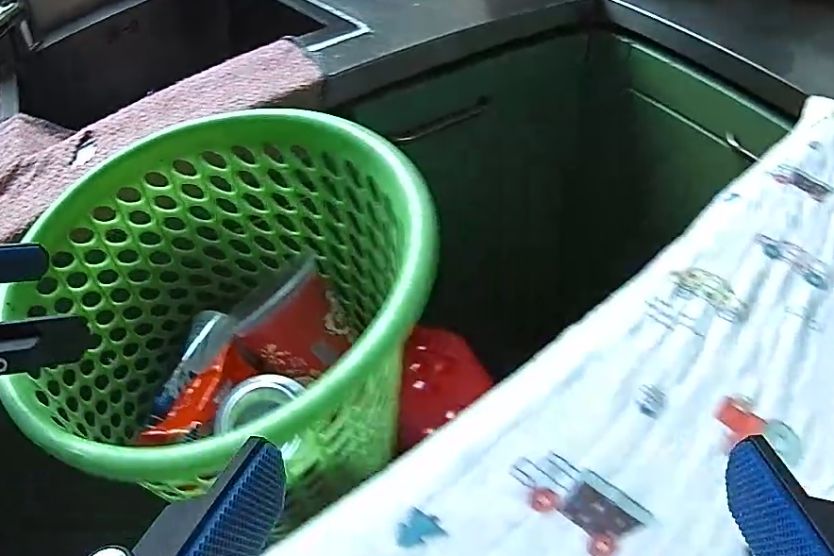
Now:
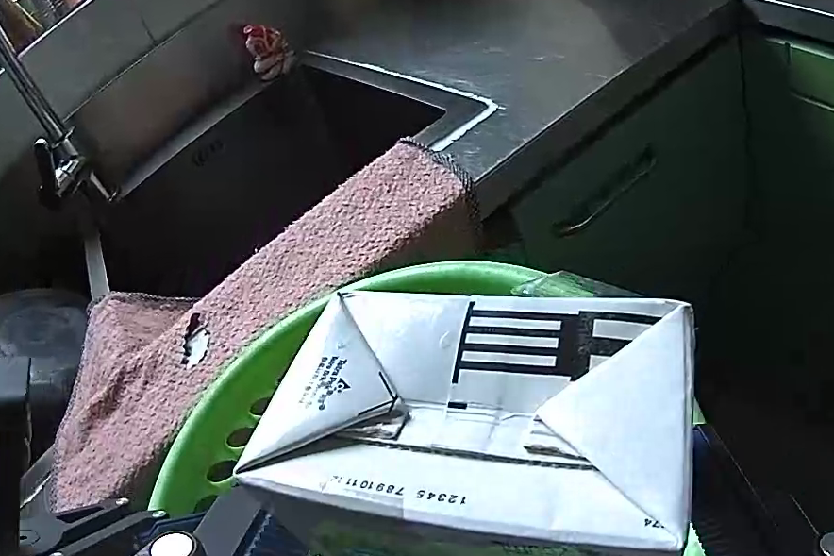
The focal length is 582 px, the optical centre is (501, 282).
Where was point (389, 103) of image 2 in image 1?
[283, 17]
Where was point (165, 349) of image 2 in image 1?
[57, 153]
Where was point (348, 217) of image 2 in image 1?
[227, 82]
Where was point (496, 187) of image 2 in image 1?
[347, 85]
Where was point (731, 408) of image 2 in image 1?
hidden
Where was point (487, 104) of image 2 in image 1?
[361, 27]
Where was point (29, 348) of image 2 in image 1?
out of view
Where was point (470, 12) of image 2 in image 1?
out of view
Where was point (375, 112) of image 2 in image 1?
[270, 26]
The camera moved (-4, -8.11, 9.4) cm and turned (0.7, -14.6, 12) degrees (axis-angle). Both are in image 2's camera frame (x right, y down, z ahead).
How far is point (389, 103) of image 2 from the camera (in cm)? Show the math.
In image 1: (283, 17)
Lens distortion: too large to triangulate
Depth by eye: about 54.7 cm
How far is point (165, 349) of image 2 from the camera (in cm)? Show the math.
In image 1: (57, 153)
Lens distortion: too large to triangulate
Depth by eye: about 36.3 cm
